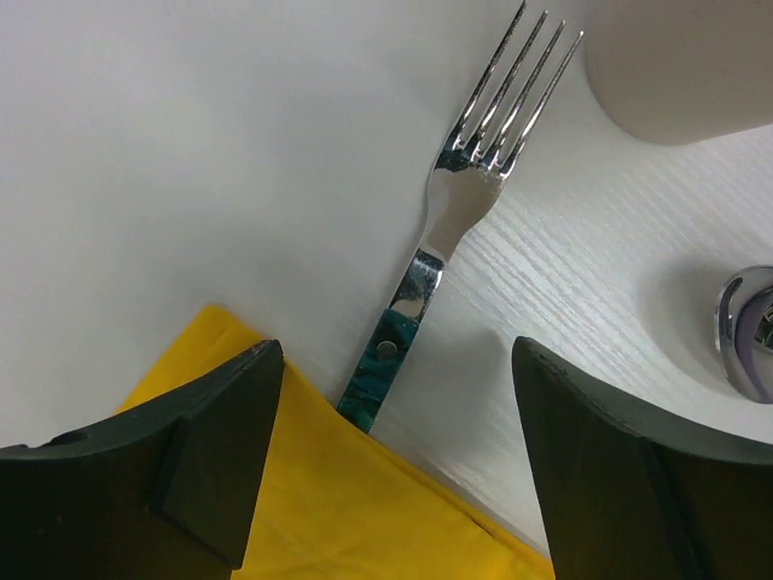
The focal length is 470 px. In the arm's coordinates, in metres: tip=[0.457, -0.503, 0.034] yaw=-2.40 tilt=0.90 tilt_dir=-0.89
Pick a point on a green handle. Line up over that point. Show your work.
Green handle: at (377, 369)
Going straight down, the gripper lands at: (395, 351)
Error right in the image ≈ -0.006 m
Error up in the image ≈ -0.005 m
Image right, in the arm's axes = (cos(yaw), sin(yaw)) = (cos(-2.40), sin(-2.40)) = (-0.737, -0.675)
Image up, in the arm's axes = (-sin(yaw), cos(yaw)) = (0.675, -0.737)
Move = error right × image right + error up × image up = -0.006 × (-0.737, -0.675) + (-0.005) × (0.675, -0.737) = (0.001, 0.008) m
Goal = tip + move = (0.457, -0.503) + (0.001, 0.008) = (0.458, -0.495) m
Distance to move = √(0.001² + 0.008²) = 0.008 m
Lined up already (within 0.02 m)? 0.008 < 0.02, so yes
